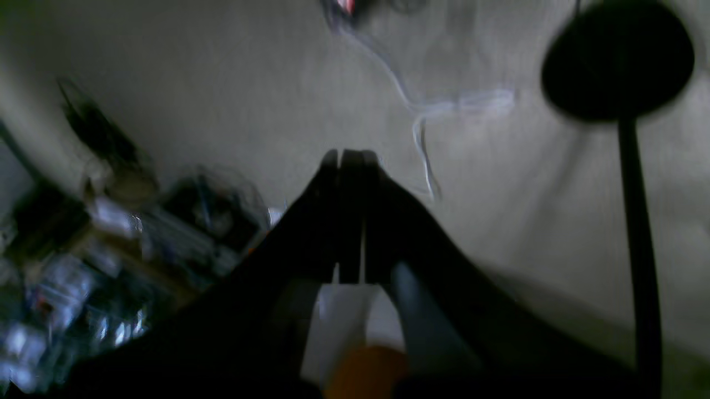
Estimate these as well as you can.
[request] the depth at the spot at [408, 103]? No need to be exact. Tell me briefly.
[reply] About 71cm.
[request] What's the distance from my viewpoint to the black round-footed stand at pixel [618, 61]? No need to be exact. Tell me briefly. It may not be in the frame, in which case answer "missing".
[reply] Close to 47cm.
